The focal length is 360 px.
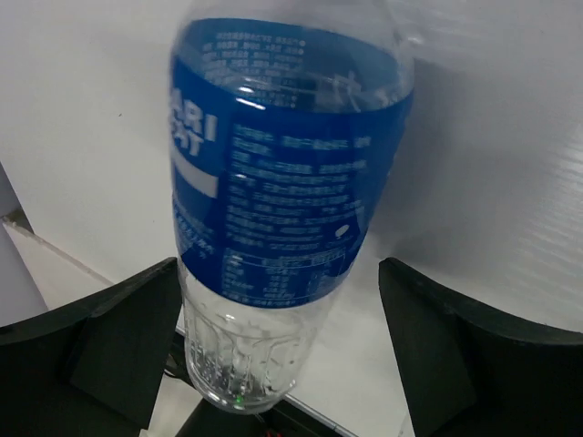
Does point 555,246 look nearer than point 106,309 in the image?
No

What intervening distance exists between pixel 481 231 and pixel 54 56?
21.7 cm

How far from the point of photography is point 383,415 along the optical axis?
0.743 feet

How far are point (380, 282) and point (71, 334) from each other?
108 mm

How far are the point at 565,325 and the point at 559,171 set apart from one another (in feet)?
0.210

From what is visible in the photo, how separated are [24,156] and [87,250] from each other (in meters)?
0.086

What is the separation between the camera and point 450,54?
0.333ft

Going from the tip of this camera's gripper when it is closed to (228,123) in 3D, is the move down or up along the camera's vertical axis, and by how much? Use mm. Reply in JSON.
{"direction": "up", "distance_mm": 38}

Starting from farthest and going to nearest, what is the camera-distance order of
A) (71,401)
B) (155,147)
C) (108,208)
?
(108,208), (155,147), (71,401)

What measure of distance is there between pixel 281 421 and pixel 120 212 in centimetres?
22.0

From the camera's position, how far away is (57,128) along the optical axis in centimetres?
21.7

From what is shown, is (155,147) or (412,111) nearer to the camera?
(412,111)

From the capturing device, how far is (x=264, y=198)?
84 mm

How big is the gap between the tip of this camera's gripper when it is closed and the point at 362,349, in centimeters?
8.4

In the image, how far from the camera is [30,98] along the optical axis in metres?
0.212

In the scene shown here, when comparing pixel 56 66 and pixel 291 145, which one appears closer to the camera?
pixel 291 145

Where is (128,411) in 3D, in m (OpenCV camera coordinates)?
(-0.047, 0.054, 0.101)

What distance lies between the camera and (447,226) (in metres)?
0.132

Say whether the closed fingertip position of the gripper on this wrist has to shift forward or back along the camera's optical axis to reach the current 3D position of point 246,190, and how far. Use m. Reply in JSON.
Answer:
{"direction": "back", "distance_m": 0.066}

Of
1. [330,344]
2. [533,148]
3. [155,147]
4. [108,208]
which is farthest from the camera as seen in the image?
[108,208]

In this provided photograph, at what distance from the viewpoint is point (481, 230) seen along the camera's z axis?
12.7 centimetres

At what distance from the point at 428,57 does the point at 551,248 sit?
0.247ft

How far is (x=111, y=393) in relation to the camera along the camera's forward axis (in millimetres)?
92

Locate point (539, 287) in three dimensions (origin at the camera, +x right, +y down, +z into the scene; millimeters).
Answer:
(89, 23, 128)

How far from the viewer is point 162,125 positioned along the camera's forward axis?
0.564 ft

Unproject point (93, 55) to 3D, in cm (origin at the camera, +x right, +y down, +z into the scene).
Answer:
(-9.6, -8.0, 16.8)

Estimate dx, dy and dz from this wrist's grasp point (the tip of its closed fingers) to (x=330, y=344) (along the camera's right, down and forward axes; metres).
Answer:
(0.027, 0.055, 0.060)
